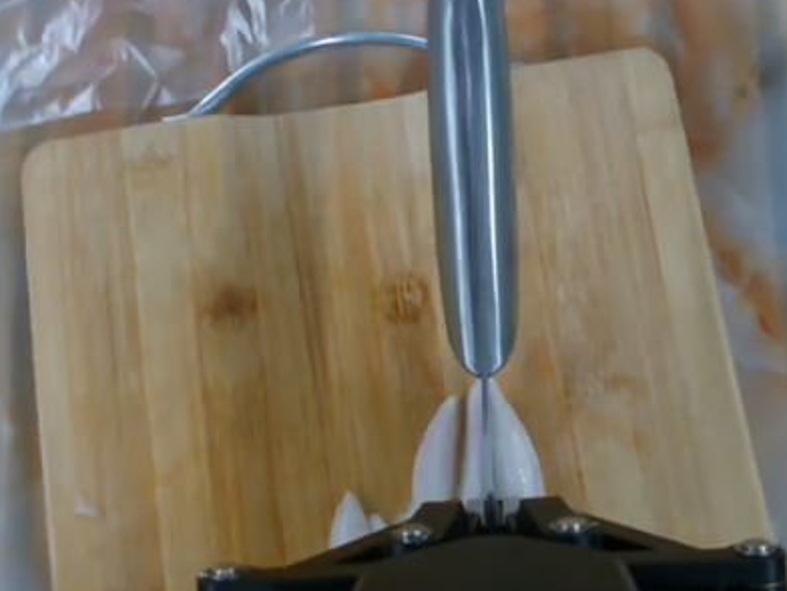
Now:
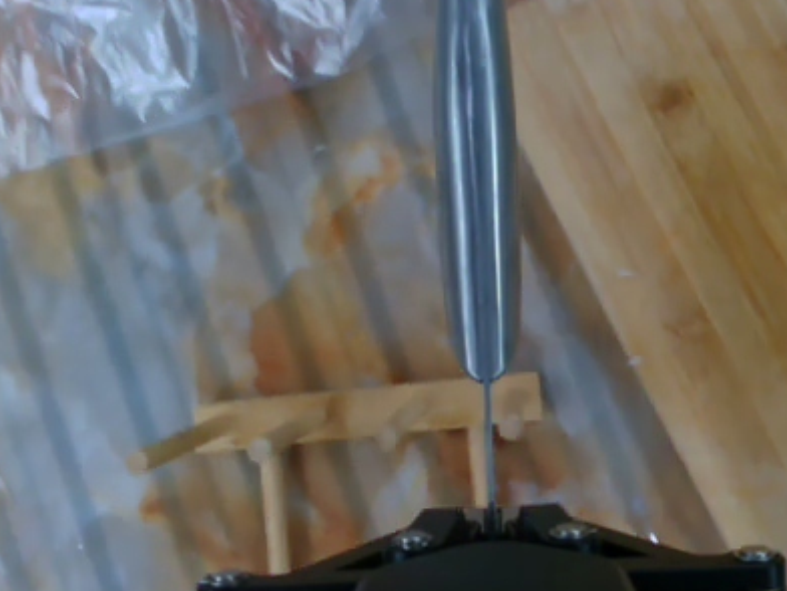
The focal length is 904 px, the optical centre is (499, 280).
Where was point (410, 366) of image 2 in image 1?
out of view
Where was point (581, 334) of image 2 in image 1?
[30, 566]
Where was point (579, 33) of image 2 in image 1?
[148, 190]
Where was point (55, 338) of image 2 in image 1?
out of view
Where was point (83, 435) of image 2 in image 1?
out of view
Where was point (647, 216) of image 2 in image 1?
[142, 444]
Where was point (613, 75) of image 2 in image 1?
[169, 254]
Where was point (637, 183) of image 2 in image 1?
[146, 399]
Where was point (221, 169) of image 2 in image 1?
out of view
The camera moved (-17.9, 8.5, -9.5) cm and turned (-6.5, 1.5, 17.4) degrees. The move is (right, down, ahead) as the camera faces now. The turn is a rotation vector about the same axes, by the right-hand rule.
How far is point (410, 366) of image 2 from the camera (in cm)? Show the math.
In image 1: out of view, so can't triangulate
Depth ~ 42.5 cm
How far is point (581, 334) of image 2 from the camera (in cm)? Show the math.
In image 1: (30, 566)
Lens distortion: small
With the camera's turn undone = (30, 566) rotated by (6.5, -1.5, -17.4) degrees = (108, 587)
Parallax in x = 108 - 581 = -473 px
Pixels from centre = 108 - 499 = -391 px
Depth = (focal length * move right - pixels from centre * move ahead) / parallax = (904 * (-17.9) - (-391) * (-9.5)) / (-473) = (-16181.6 - 3714.5) / (-473) = -19896.1 / (-473) = 42.1 cm
